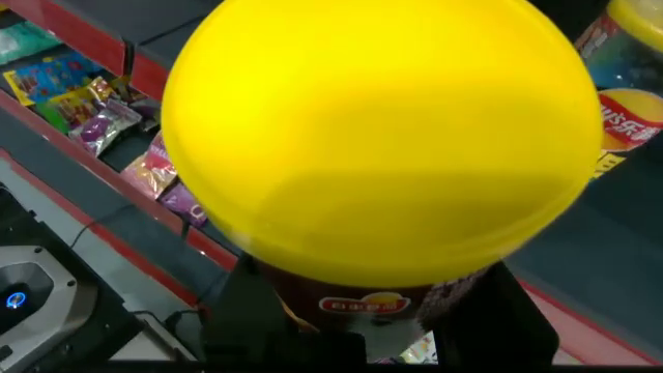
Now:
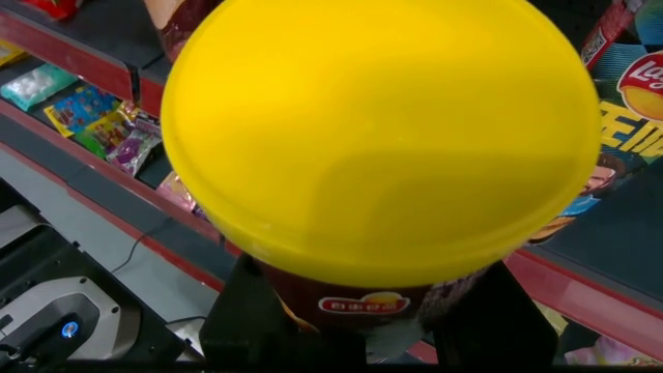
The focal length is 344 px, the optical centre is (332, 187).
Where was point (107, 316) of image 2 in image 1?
[61, 289]
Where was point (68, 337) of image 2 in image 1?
[13, 307]
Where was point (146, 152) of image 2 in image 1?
[114, 134]
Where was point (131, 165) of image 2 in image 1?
[95, 144]
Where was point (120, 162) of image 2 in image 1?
[84, 140]
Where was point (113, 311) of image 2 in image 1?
[69, 284]
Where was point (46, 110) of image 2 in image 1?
[6, 74]
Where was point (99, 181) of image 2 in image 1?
[51, 159]
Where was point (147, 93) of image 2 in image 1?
[140, 71]
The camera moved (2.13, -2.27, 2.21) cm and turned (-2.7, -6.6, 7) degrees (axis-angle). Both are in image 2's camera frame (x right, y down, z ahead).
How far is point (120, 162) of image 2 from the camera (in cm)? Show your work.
Same point in image 1: (84, 140)
Lens distortion: small
Corrected for the turn = (84, 140) rotated by (2.7, 6.6, -7) degrees = (134, 154)
Shift in x = 134 − 120 = 14 px
Pixels from centre = 134 − 332 = -198 px
Depth = (focal length × move right − pixels from centre × move ahead) ÷ shift = (344 × 2.13 − (-198) × 2.21) ÷ 14 = (732.72 − (-437.58)) ÷ 14 = 1170.3 ÷ 14 = 83.6 cm
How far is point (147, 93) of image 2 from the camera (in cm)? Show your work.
Same point in image 1: (140, 71)
Lens distortion: small
Corrected for the turn = (140, 71) rotated by (2.7, 6.6, -7) degrees = (174, 81)
Shift in x = 174 − 147 = 27 px
Pixels from centre = 174 − 332 = -158 px
Depth = (focal length × move right − pixels from centre × move ahead) ÷ shift = (344 × 2.13 − (-158) × 2.21) ÷ 27 = (732.72 − (-349.18)) ÷ 27 = 1081.9 ÷ 27 = 40.1 cm
